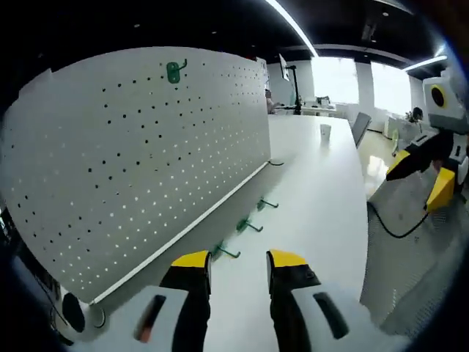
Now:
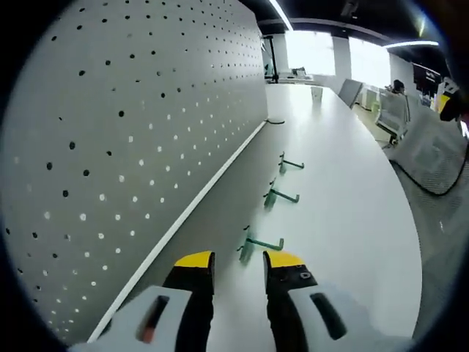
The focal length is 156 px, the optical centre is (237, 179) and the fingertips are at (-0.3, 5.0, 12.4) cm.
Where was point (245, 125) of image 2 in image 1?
[245, 166]
